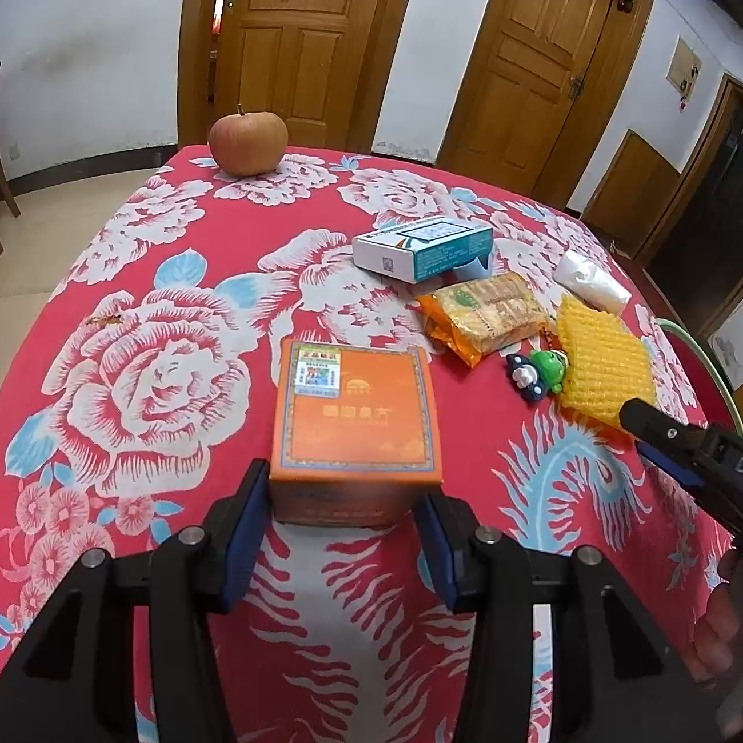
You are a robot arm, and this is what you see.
What distance separates the red floral cloth from the camera, in mm? 126
Compared to 30 mm, is the orange box wider? Reply YES or NO. YES.
The orange snack packet near (x=480, y=315) is how far from the red floral cloth near (x=122, y=422), in mm? 178
